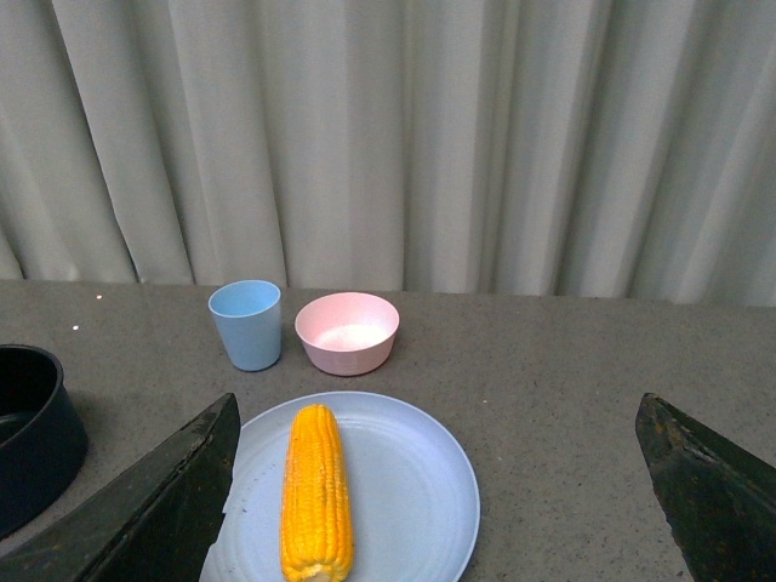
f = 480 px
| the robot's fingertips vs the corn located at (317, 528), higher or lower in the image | higher |
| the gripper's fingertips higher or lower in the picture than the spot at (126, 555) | higher |
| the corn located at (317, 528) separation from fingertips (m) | 0.272 |
